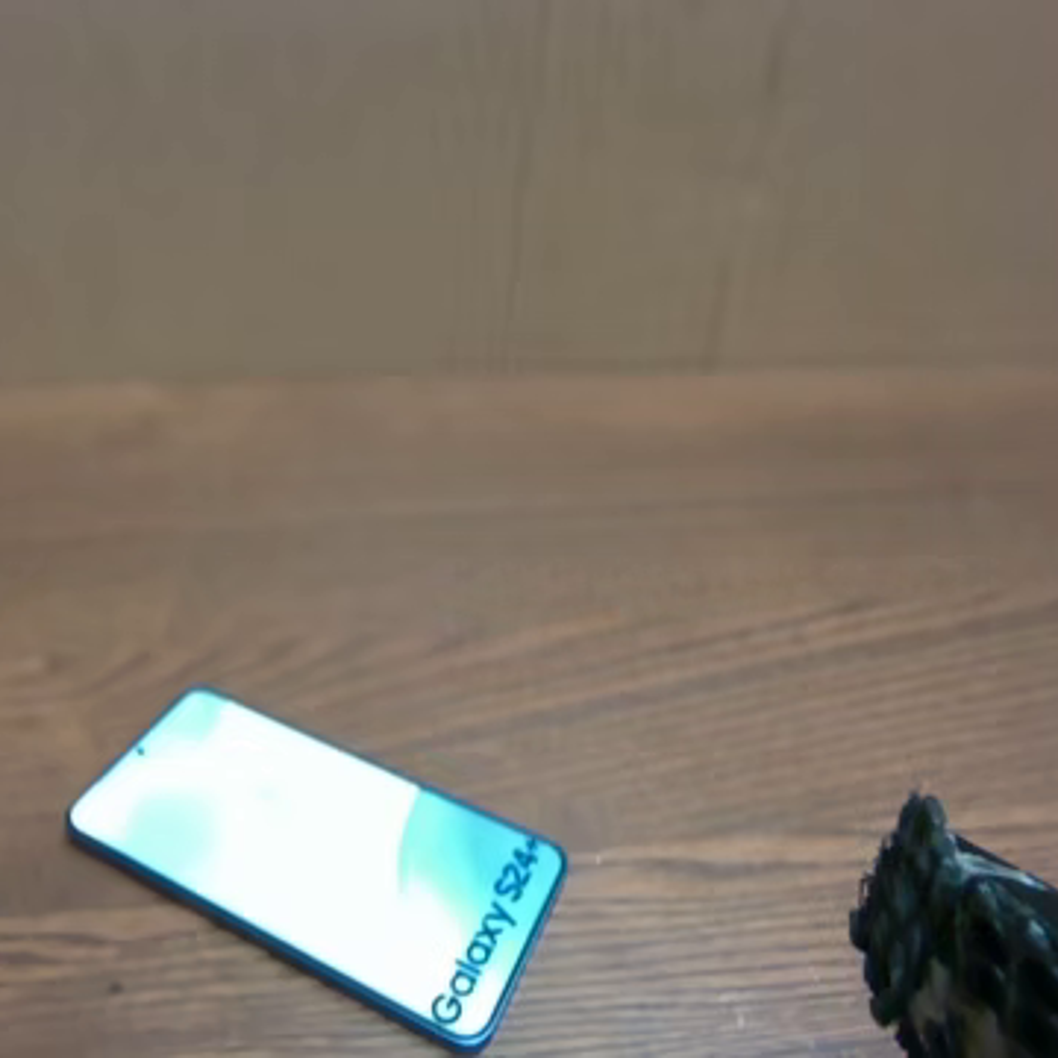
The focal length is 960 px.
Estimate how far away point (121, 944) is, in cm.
29.2
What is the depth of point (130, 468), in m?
0.519
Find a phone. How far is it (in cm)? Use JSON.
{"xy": [377, 880], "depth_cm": 30.5}
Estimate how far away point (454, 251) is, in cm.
59.6
